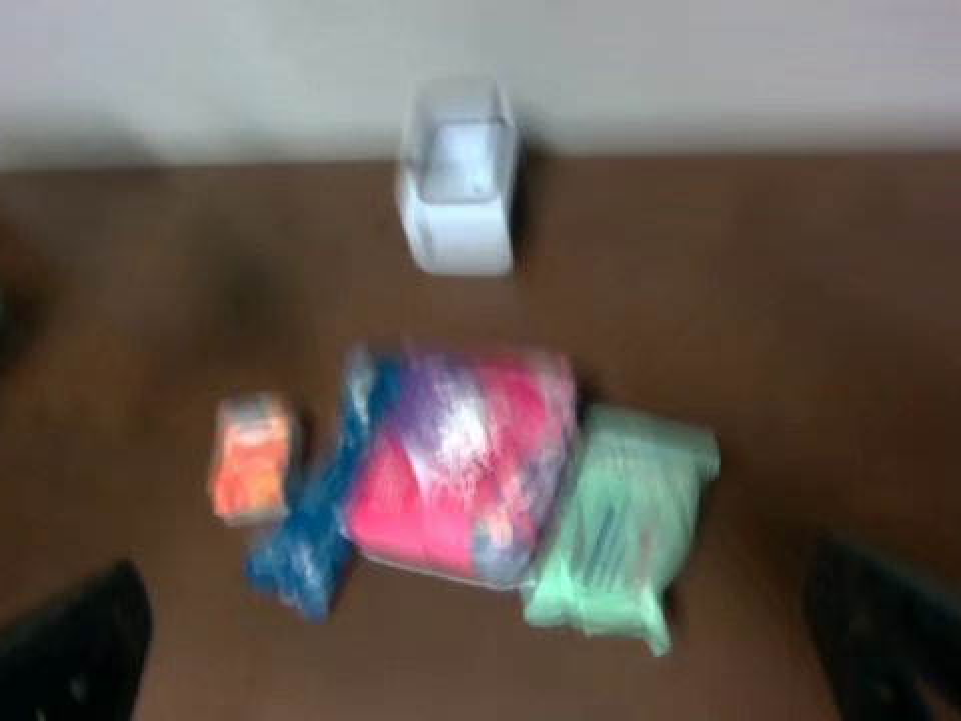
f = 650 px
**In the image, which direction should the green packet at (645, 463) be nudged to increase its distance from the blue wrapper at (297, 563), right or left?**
right

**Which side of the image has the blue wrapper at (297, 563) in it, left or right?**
left

